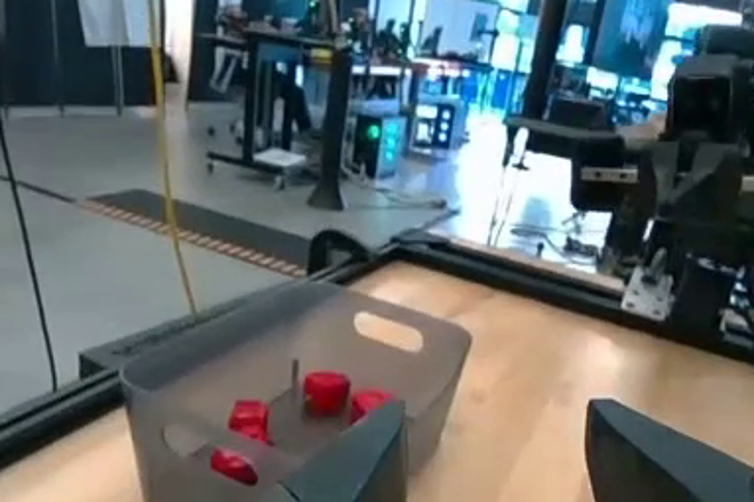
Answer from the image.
What's the left-right separation from the fingertips to the dark grey translucent plastic bin at 315,325?
[A] right 102 mm
[B] left 102 mm
-> B
How far in front of the tool tip does the dark grey translucent plastic bin at 315,325 sit along the gripper's pointing direction, ignoring sideways offset?
[A] 355 mm
[B] 650 mm
-> A
